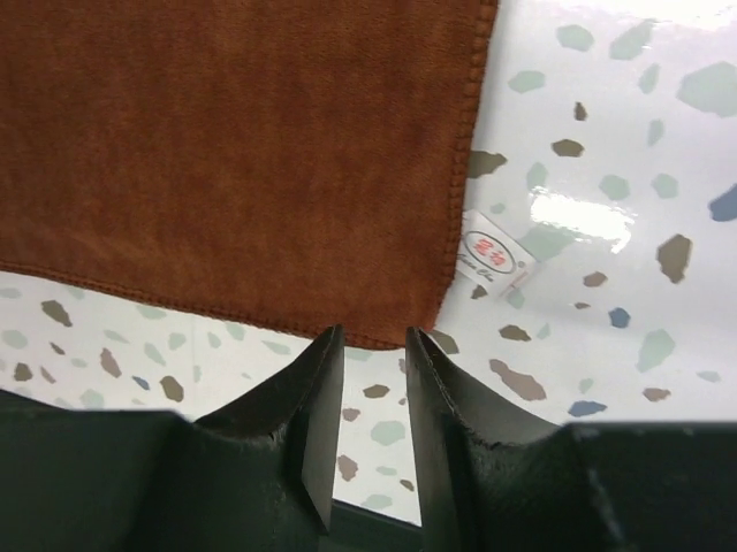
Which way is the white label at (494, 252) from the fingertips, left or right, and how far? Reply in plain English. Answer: Estimate: 4.9 cm right.
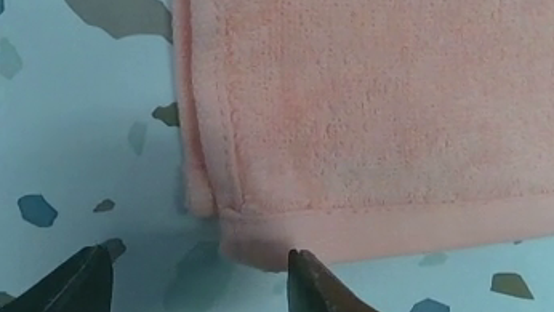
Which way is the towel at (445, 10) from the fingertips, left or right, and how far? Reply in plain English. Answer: Estimate: 6.2 cm right.
